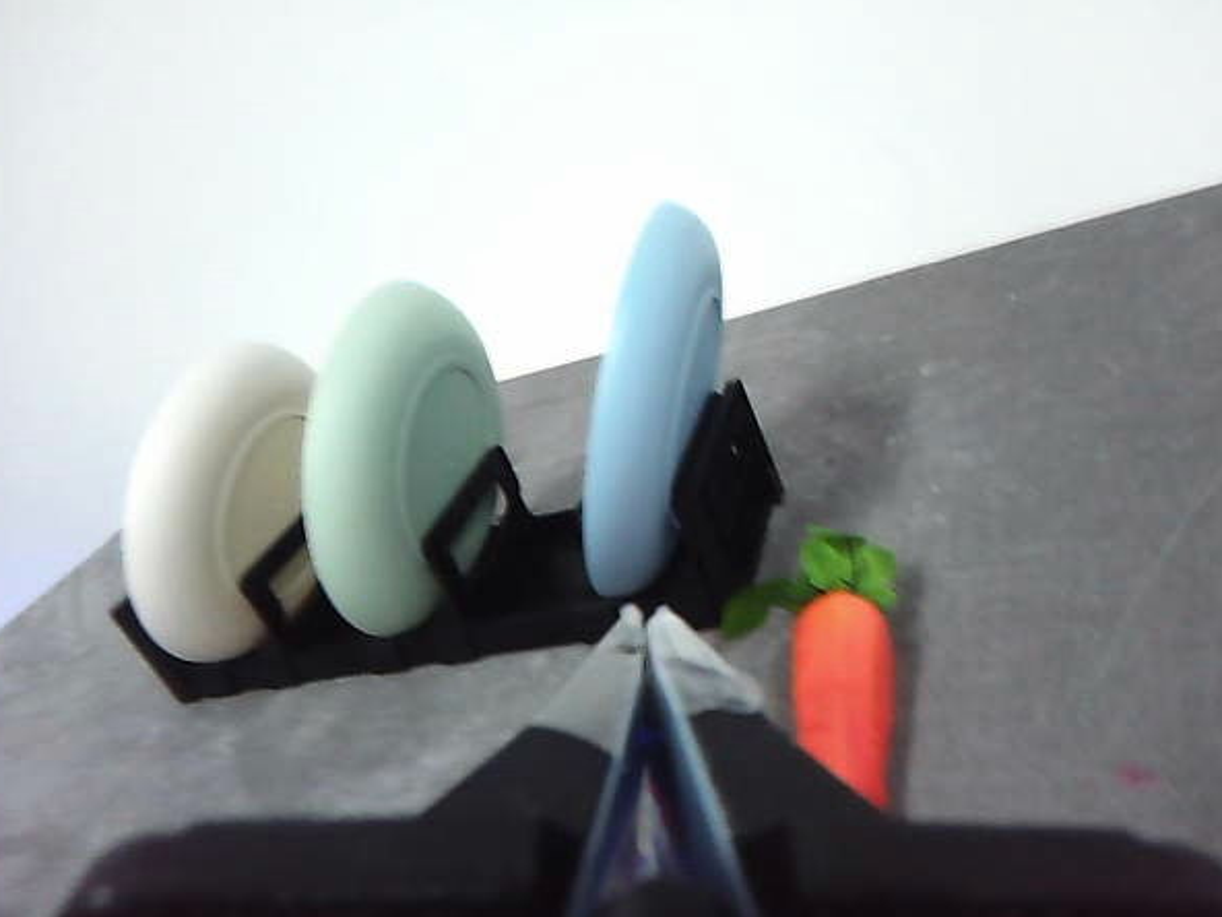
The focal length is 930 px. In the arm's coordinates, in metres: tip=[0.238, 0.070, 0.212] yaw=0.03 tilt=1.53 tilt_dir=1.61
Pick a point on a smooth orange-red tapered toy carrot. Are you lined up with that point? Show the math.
Smooth orange-red tapered toy carrot: pixel (841, 633)
Going straight down, the gripper lands: below the picture
Error right in the picture: about 0.031 m
Error up in the picture: about 0.199 m
Picture right, in the arm's axes = (cos(yaw), sin(yaw)) = (cos(0.03), sin(0.03)) = (1.000, 0.030)
Picture up, in the arm's axes = (-sin(yaw), cos(yaw)) = (-0.030, 1.000)
Move = error right * picture right + error up * picture up = 0.031 * (1.000, 0.030) + 0.199 * (-0.030, 1.000) = (0.025, 0.200) m
Target = tip + move = (0.238, 0.070) + (0.025, 0.200) = (0.263, 0.270) m
Distance to move = sqrt(0.025^2 + 0.200^2) = 0.202 m
Lined up (within 0.02 m)? 0.202 >= 0.02, so no
